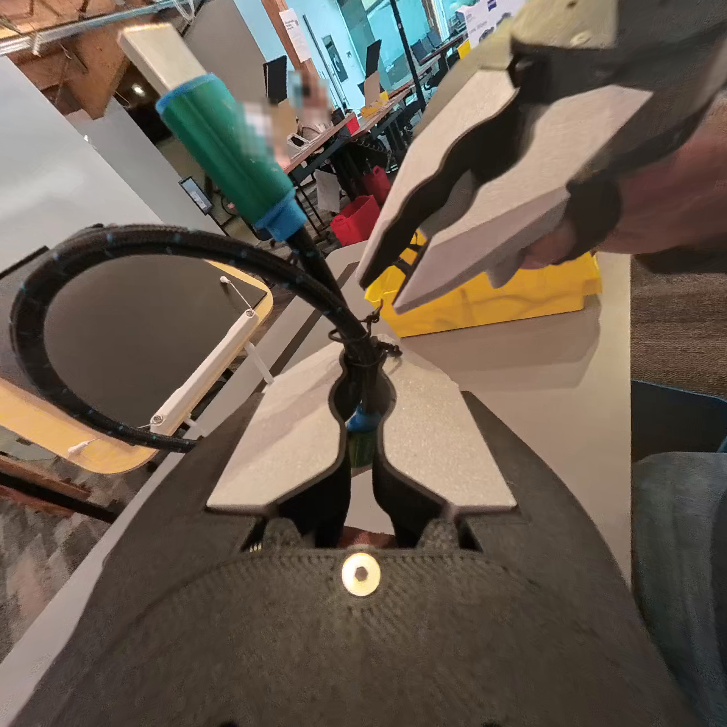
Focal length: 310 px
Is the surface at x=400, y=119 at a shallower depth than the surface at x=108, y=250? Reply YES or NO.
NO
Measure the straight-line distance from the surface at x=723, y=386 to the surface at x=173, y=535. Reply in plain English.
In the real scene, the surface at x=723, y=386 and the surface at x=173, y=535 are separated by 51.4 inches, point to point.
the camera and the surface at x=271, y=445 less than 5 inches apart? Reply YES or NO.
YES
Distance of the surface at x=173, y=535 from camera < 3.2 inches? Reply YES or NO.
YES
